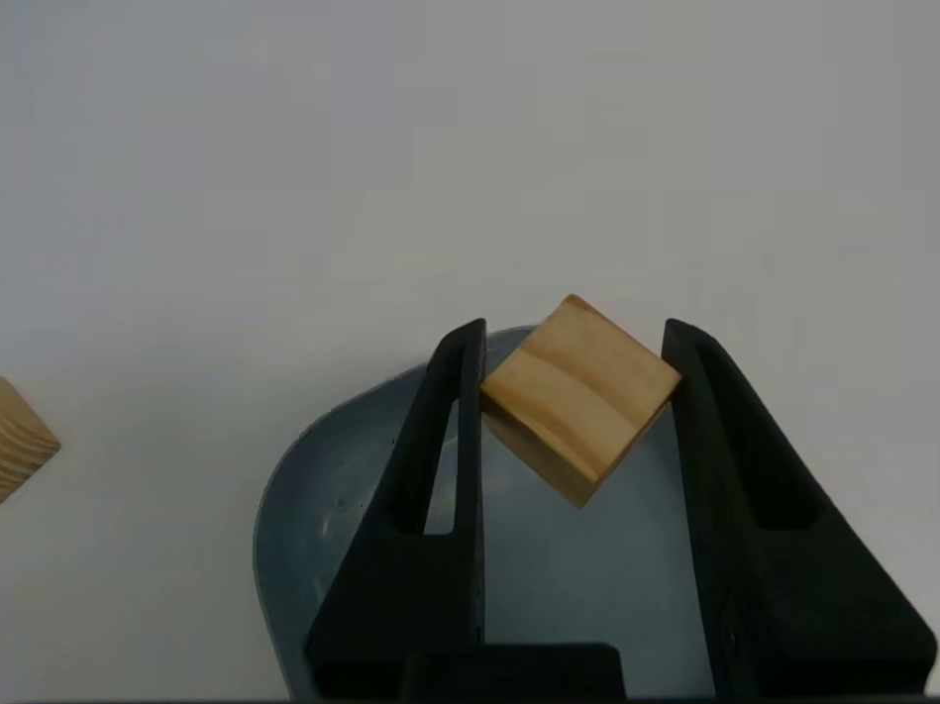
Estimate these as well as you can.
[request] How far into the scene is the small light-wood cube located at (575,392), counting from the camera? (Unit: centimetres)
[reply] Its depth is about 11 cm.
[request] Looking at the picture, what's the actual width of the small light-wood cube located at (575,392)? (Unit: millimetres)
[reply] About 25 mm across.
